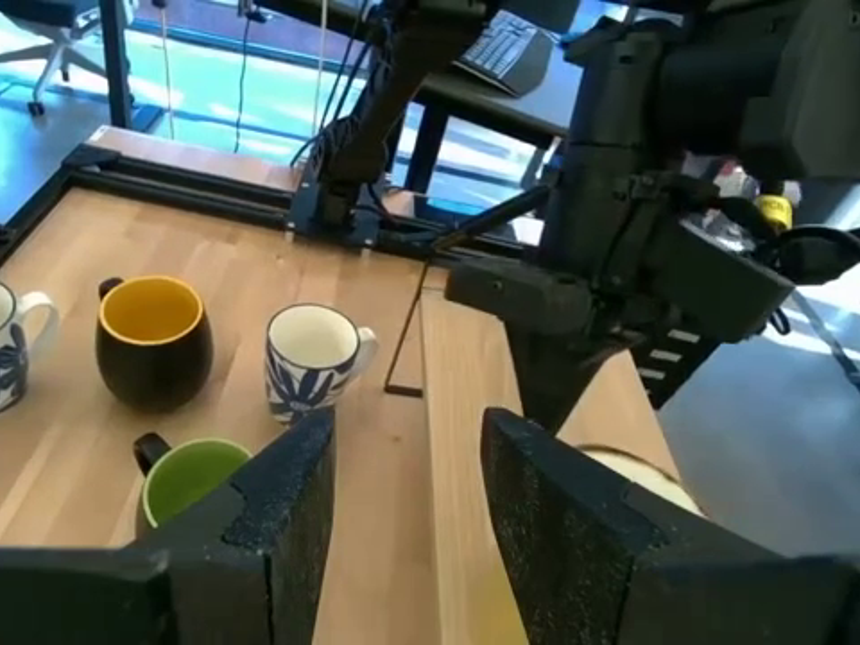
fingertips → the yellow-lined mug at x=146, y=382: 44.9 centimeters
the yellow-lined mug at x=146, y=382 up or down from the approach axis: down
